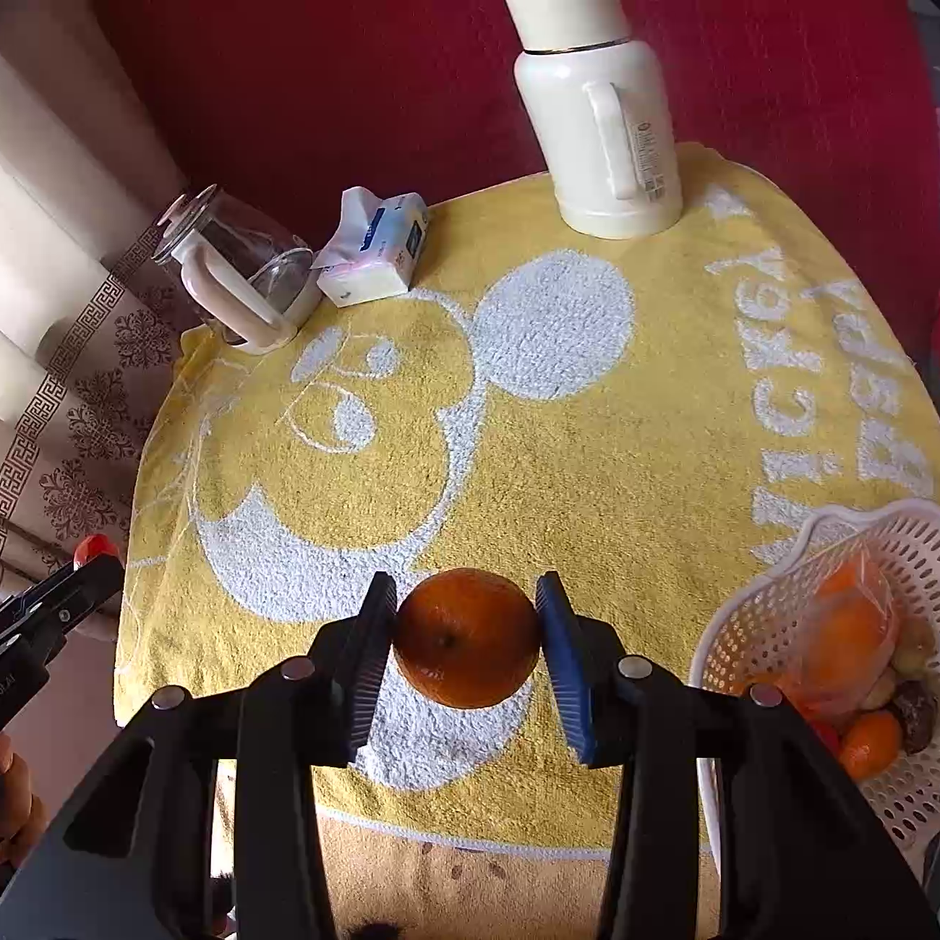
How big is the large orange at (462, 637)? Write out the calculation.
Real span ≈ 3.7 cm
Edges: (396, 627), (539, 649)
Span in pixels = √((539 − 396)² + (649 − 627)²) = 145 px
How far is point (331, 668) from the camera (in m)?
0.081
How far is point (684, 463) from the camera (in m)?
0.247
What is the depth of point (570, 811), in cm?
18.3
